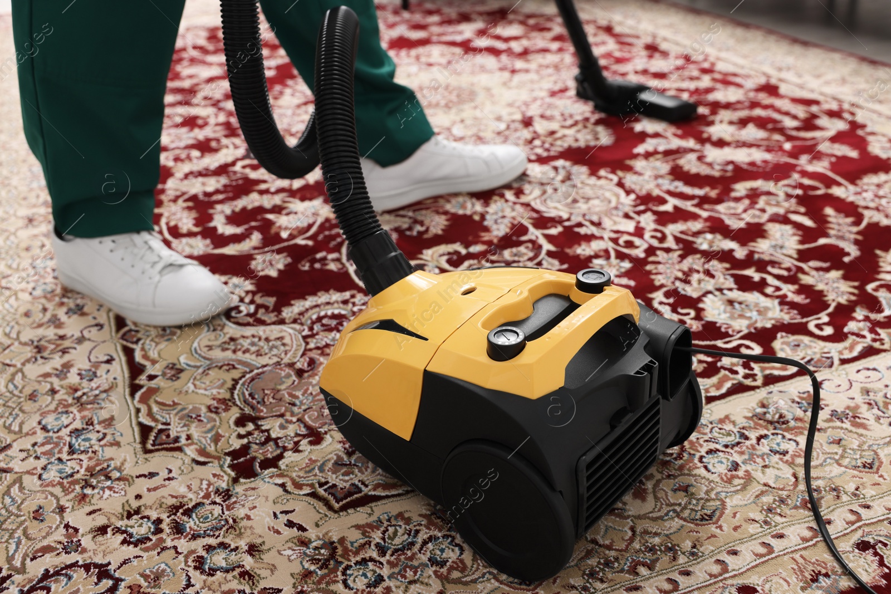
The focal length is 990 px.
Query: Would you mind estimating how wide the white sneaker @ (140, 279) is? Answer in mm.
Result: about 112 millimeters
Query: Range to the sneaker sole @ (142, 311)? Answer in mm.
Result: about 1240 millimeters
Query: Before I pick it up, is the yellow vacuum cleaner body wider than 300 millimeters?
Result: nope
